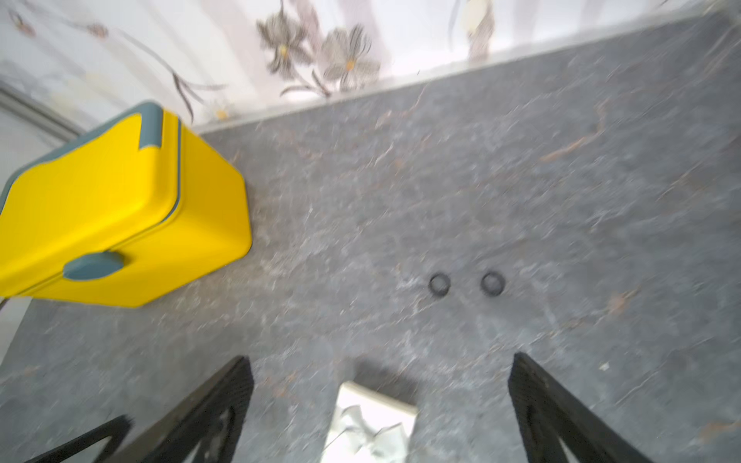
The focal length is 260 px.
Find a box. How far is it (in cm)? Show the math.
Position in the image: (373, 421)
Edges: (331, 421), (409, 441)
Apparent span = sqrt((409 - 331)**2 + (441 - 421)**2) = 81 px
Physical span ~ 7.1 cm
Depth = focal length * physical span / apparent span = 260 * 7.1 / 81 = 22.8 cm
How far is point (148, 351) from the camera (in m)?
0.35
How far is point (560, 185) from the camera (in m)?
0.31
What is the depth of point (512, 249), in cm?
29.5
